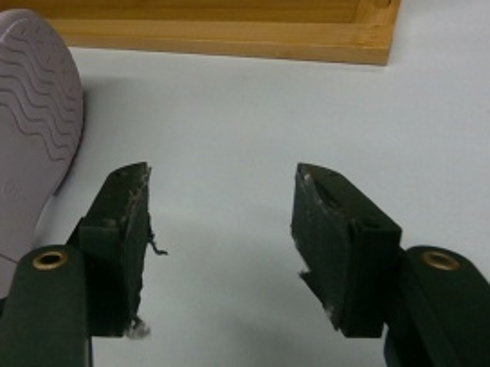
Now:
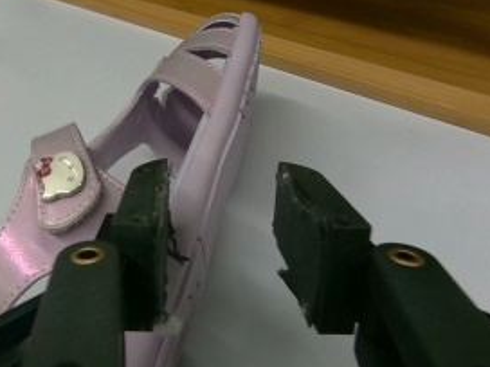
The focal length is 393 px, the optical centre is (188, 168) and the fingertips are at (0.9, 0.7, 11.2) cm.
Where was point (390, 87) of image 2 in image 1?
[219, 39]
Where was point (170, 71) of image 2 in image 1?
out of view
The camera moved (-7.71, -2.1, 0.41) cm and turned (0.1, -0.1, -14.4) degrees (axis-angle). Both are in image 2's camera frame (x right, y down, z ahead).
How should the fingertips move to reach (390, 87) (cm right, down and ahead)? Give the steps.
In image 1: (219, 39)
Lens distortion: small
Without the rotation = (219, 39) rotated by (-0.1, 0.1, 14.4) degrees = (251, 52)
Shift in x = 251 - 390 = -139 px
Pixels from centre = 251 - 188 = 63 px
Depth = (focal length * move right - pixels from centre * move ahead) / shift = (393 * (-7.71) - 63 * 0.41) / (-139) = (-3030.03 - 25.83) / (-139) = -3055.86 / (-139) = 22.0 cm
Right of the camera = (x - centre x) * depth / focal length = (390 - 188) * 22.0 / 393 = 11.3 cm
Down from the camera = (y - centre y) * depth / focal length = (87 - 168) * 22.0 / 393 = -4.5 cm
From the fingertips = (right, down, depth) - fingertips = (11.3, -4.5, 22.0) - (0.9, 0.7, 11.2) = (10.4, -5.2, 10.8) cm
Would the fingertips close on that exact spot? no
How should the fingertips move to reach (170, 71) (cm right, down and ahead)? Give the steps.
In image 1: out of view, so can't triangulate
Depth ≈ 14.0 cm
Right of the camera = (x - centre x) * depth / focal length = (170 - 188) * 14.0 / 393 = -0.6 cm
Down from the camera = (y - centre y) * depth / focal length = (71 - 168) * 14.0 / 393 = -3.5 cm
From the fingertips = (right, down, depth) - fingertips = (-0.6, -3.5, 14.0) - (0.9, 0.7, 11.2) = (-1.5, -4.2, 2.8) cm
Would the fingertips close on that exact spot? no
